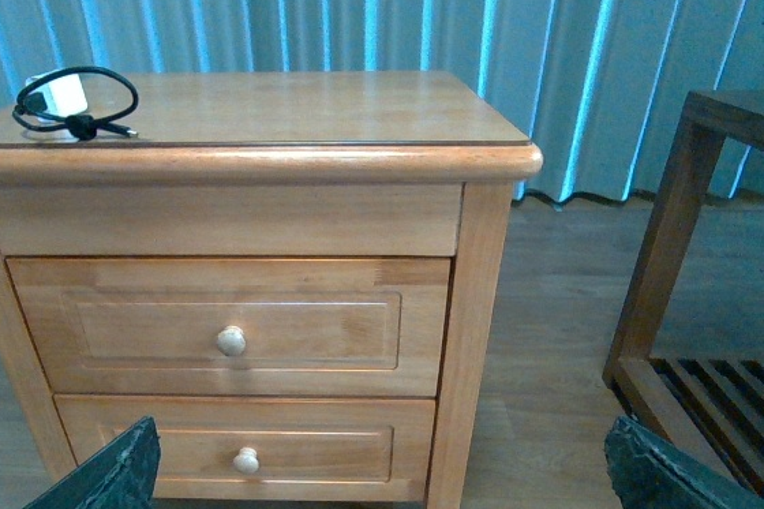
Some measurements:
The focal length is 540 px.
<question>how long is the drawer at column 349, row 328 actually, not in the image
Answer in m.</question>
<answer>roughly 0.364 meters</answer>
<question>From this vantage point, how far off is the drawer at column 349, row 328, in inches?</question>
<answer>roughly 18.6 inches</answer>
